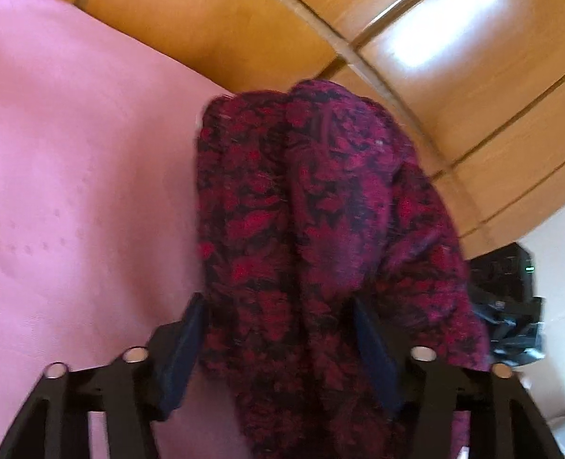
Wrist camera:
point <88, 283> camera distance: 15 cm
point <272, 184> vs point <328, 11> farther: point <328, 11>
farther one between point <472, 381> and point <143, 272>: point <143, 272>
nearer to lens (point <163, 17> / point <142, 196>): point <142, 196>
